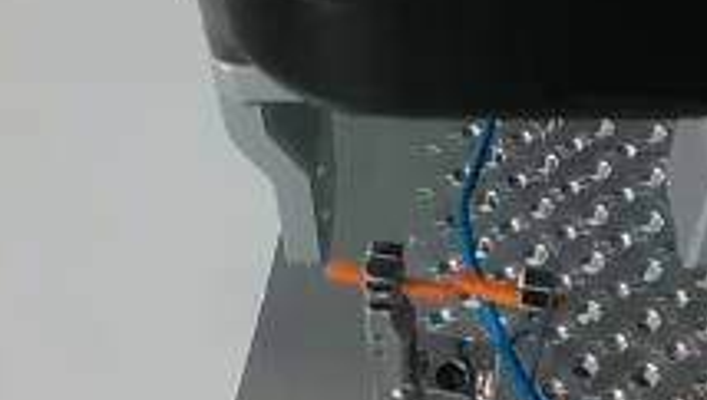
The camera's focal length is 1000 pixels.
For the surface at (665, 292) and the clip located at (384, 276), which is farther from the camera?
the surface at (665, 292)

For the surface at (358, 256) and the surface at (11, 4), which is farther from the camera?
the surface at (11, 4)

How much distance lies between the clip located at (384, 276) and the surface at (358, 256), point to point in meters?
0.192 meters

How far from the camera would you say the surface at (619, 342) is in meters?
0.336 meters

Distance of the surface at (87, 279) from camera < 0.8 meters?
yes

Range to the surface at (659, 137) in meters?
0.376 meters

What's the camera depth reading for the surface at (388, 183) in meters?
0.372 meters

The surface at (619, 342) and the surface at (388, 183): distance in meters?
0.102 meters

